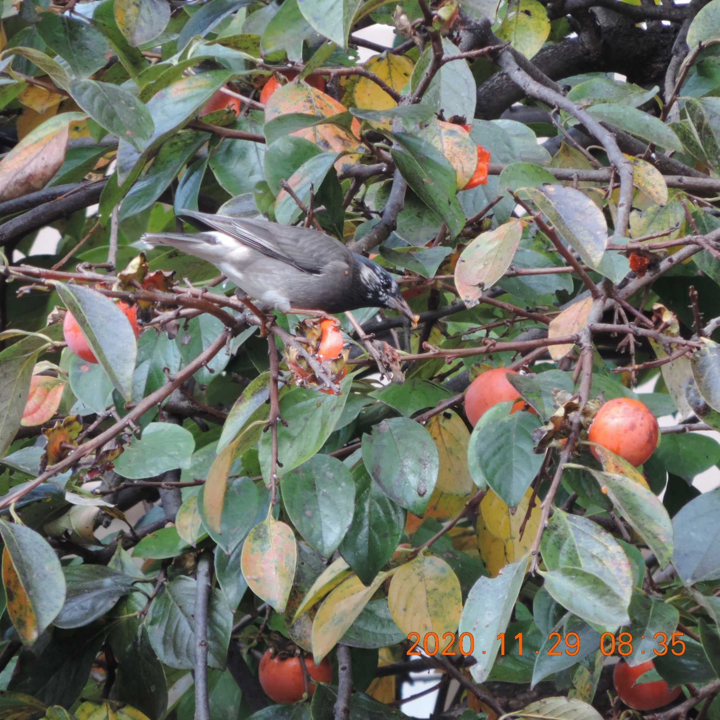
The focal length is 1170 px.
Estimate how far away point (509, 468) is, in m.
0.912
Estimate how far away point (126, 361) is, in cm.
83.0
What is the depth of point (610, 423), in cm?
88.4
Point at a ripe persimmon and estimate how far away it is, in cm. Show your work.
Position in the image: (80, 338)
Endpoints: (66, 342), (137, 315)
Span in pixels = sqrt((137 - 66)**2 + (342 - 315)**2) = 76 px
Physical span ~ 6.2 cm
Distance from the camera = focal length * physical span / span in pixels = 1170 * 6.2 / 76 = 95.4 cm
